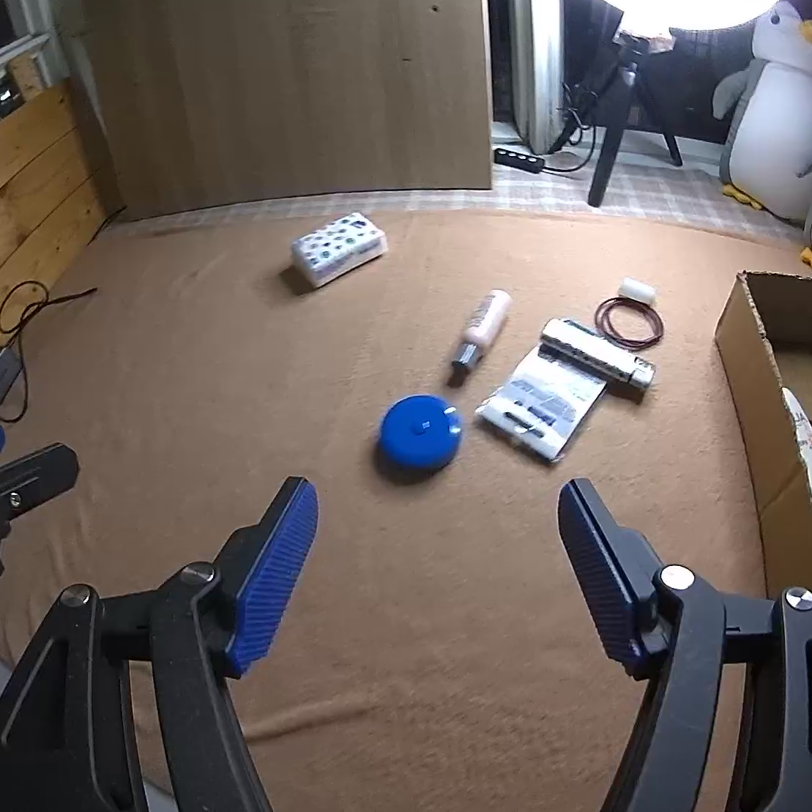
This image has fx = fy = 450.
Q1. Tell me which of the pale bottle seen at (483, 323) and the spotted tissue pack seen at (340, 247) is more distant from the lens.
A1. The spotted tissue pack

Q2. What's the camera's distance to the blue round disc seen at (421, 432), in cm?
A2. 27.0 cm

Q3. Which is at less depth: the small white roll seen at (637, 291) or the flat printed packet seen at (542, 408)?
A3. The flat printed packet

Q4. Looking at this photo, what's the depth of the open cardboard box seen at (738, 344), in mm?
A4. 262 mm

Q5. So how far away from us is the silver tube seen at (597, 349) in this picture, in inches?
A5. 11.5 in

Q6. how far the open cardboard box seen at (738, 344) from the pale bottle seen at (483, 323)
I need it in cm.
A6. 18.5 cm

